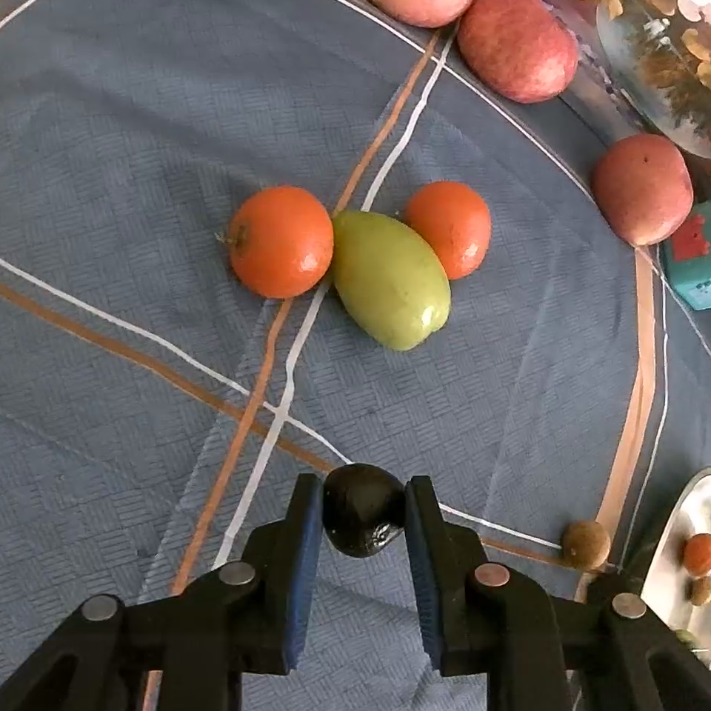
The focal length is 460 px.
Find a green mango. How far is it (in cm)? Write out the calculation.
Position in the image: (389, 278)
Opposite edges: (341, 213), (428, 334)
Size in the image = √((428 − 341)² + (334 − 213)²) = 149 px
Physical size ≈ 5.1 cm
Depth = focal length × physical size ÷ size in the image = 460 × 5.1 ÷ 149 = 15.7 cm
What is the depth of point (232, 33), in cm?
16.3
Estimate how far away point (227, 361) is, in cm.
14.5
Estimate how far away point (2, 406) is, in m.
0.109
